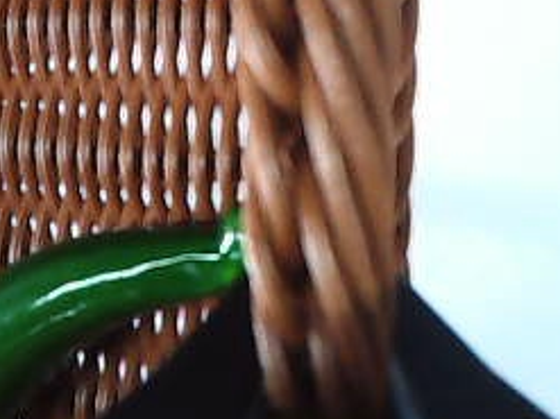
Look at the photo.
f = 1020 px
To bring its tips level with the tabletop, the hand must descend seventeen centimetres.
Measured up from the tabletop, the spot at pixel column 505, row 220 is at zero centimetres.
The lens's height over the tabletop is twenty-eight centimetres.
